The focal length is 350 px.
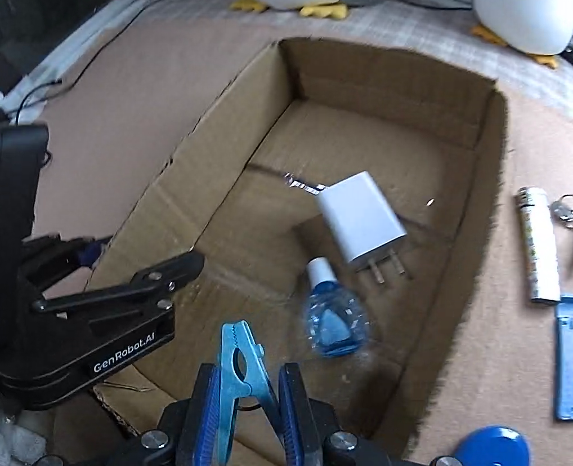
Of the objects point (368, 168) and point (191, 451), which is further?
point (368, 168)

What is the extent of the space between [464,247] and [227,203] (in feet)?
0.511

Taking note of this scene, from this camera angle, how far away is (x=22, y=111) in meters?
0.371

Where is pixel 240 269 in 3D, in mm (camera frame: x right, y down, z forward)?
(-29, 23, 214)

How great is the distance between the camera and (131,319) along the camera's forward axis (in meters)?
0.134

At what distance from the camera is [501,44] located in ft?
0.961

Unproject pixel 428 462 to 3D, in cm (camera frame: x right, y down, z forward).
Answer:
(8.2, 12.0, 14.7)

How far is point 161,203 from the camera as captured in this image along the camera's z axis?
194mm

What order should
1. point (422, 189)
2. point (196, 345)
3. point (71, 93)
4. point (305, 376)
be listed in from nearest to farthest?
point (305, 376) → point (196, 345) → point (422, 189) → point (71, 93)

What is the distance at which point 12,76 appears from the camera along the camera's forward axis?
358 millimetres

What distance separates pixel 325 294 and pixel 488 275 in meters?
0.106

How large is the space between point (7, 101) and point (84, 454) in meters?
0.473

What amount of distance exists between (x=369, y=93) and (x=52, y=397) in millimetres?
263

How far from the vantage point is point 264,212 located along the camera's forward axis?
231 millimetres

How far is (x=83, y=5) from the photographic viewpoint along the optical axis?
461 millimetres

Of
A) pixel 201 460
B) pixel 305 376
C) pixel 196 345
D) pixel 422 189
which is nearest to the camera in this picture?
pixel 201 460

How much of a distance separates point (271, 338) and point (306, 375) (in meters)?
0.029

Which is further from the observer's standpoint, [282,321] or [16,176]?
[282,321]

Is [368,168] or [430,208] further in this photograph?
[368,168]

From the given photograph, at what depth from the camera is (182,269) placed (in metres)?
0.192

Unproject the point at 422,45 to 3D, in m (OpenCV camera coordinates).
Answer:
(0.144, -0.198, 0.304)

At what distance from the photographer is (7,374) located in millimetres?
84

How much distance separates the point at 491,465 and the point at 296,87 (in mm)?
291
